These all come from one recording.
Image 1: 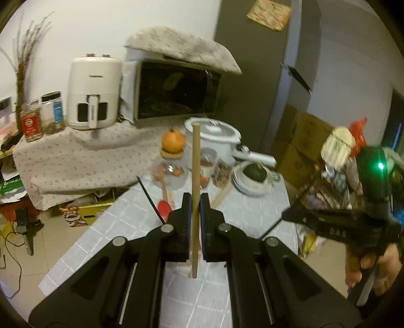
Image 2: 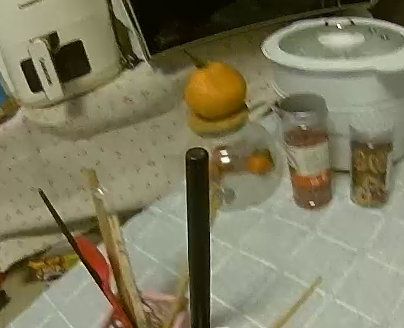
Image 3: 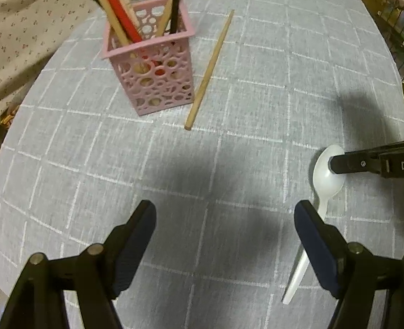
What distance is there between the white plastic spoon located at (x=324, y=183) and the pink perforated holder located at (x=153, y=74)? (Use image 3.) roughly 18.9 cm
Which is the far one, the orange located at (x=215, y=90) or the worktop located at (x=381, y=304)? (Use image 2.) the orange
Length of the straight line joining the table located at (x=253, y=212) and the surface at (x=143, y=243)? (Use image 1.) roughly 50.5 cm
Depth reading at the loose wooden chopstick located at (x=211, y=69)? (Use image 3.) roughly 24.9 cm
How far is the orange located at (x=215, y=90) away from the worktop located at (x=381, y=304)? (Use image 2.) roughly 31.1 cm
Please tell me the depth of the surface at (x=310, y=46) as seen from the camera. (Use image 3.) roughly 26.4 cm
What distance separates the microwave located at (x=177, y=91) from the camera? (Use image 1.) roughly 60.7 cm
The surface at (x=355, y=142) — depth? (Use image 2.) roughly 42.0 cm
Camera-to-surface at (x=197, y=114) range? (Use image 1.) roughly 75.9 cm
